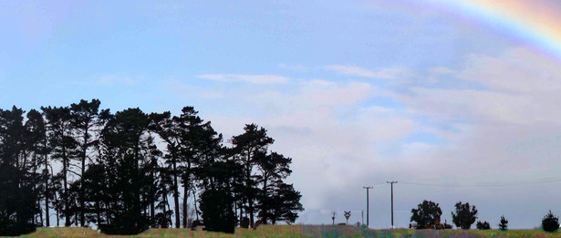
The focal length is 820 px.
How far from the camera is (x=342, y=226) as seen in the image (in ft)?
260

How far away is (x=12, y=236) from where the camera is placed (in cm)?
6659

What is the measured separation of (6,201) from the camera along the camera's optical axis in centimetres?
7039

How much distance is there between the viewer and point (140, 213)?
77.2 meters

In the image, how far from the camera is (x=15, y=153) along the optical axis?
7707cm

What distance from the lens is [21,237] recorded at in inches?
2582

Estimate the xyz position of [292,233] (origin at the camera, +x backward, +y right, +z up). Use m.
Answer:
(-74.34, 0.93, -10.32)

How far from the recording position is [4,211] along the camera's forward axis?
69.9m

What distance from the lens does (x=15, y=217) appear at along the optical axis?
231ft

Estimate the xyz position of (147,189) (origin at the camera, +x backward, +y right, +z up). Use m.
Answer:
(-78.65, -12.92, -6.84)

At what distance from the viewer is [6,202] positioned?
231 feet

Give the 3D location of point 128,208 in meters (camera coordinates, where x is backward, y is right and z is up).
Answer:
(-74.32, -13.98, -8.23)
